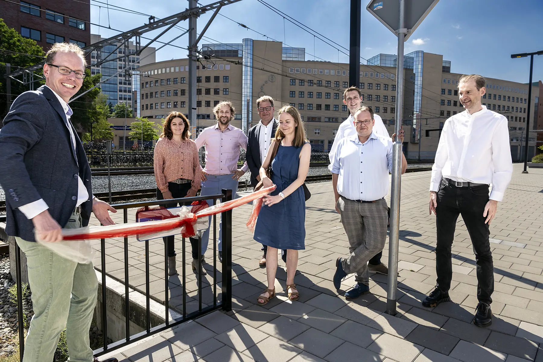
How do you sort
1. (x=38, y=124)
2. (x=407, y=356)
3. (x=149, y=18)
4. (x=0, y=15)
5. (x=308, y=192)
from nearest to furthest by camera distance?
(x=38, y=124) < (x=407, y=356) < (x=308, y=192) < (x=149, y=18) < (x=0, y=15)

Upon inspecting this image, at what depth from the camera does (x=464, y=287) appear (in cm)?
422

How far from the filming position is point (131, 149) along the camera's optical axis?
55.6 m

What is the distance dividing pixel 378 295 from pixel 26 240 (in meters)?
3.22

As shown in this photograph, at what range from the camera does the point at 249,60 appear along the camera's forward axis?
249 ft

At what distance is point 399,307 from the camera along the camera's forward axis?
3.71m

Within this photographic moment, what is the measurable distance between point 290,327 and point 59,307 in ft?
5.95

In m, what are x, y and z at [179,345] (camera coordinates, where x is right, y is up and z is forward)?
(-0.71, -1.27, 2.96)

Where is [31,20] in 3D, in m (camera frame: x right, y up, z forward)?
(-28.73, 19.29, 46.12)

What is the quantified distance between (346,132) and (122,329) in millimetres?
3410

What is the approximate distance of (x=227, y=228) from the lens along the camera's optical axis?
3.55 metres

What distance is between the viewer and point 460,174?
338cm

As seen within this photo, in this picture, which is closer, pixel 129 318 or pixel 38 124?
pixel 38 124

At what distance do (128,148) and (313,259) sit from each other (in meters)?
80.0

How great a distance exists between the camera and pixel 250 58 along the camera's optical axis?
76.0m

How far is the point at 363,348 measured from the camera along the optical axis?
2.92 m

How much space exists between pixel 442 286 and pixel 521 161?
242 feet

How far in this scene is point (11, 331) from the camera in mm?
4359

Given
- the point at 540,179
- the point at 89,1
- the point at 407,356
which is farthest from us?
the point at 89,1

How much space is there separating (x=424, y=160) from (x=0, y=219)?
6868cm

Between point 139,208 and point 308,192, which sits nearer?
point 139,208

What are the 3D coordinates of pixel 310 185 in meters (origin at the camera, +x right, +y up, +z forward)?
(1.58, -0.18, 15.70)

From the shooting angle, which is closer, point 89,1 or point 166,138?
point 166,138
